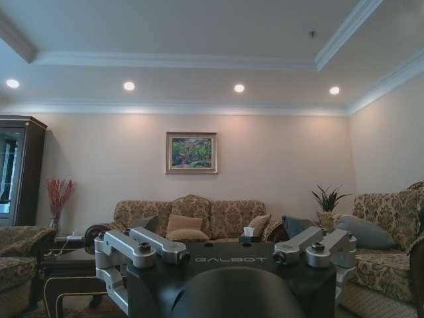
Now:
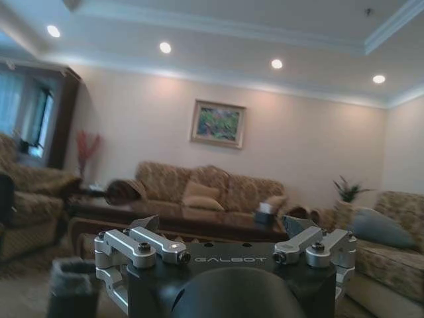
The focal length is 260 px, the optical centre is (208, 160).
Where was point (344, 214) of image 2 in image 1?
[326, 224]
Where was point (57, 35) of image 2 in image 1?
[18, 87]
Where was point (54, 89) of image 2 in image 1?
[19, 139]
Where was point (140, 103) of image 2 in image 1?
[111, 142]
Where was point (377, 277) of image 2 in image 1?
[367, 284]
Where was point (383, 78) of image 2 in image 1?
[338, 89]
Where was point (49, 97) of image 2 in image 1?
[16, 149]
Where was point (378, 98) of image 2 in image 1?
[337, 107]
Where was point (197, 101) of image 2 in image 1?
[168, 133]
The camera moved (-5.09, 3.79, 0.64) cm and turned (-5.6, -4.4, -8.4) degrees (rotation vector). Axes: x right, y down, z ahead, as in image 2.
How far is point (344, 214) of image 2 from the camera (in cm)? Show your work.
Same point in image 1: (326, 224)
Lens distortion: small
Corrected for the turn = (326, 224) rotated by (5.6, 4.4, 8.4) degrees = (339, 218)
Disparity in x = 339 - 344 = -5 px, too small to triangulate
Estimated depth: about 251.2 cm
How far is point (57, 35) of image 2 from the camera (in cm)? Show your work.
Same point in image 1: (18, 87)
Lens distortion: small
Corrected for the turn = (18, 87) rotated by (5.6, 4.4, 8.4) degrees = (55, 38)
Disparity in y = 38 - 35 = 3 px, too small to triangulate
Estimated depth: about 363.8 cm
